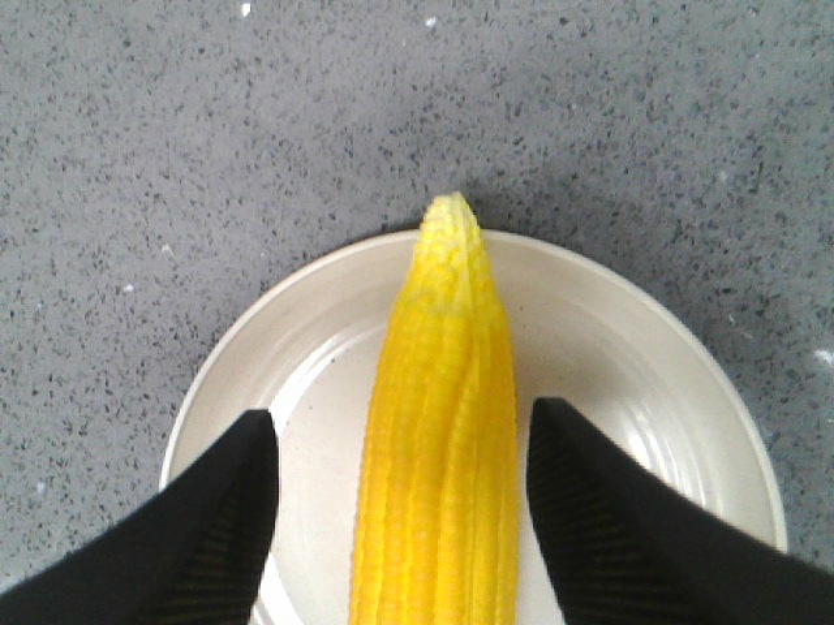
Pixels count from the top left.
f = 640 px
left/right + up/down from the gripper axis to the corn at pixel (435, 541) 0.9 centimeters right, 4.6 centimeters down.
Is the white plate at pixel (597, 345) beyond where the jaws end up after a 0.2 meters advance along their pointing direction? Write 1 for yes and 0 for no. 0
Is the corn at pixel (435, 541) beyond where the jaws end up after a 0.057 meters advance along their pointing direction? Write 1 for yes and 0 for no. 0
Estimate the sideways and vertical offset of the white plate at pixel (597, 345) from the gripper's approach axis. 6.4 centimeters right, 2.2 centimeters down.
